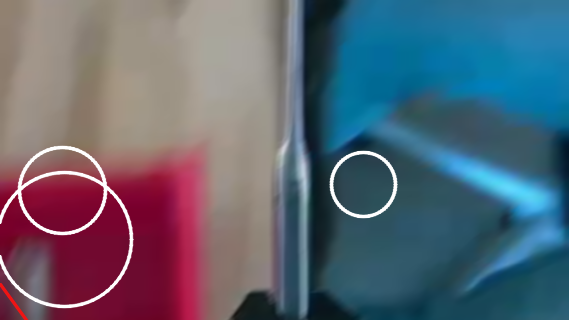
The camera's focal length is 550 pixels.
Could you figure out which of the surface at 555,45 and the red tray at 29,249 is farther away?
the surface at 555,45
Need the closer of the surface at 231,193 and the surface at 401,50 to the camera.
the surface at 231,193
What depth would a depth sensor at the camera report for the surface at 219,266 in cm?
27.8 cm
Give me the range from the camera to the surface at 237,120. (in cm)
30.4 cm
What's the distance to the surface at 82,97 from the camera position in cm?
28.7 cm
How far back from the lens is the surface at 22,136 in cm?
27.4 cm
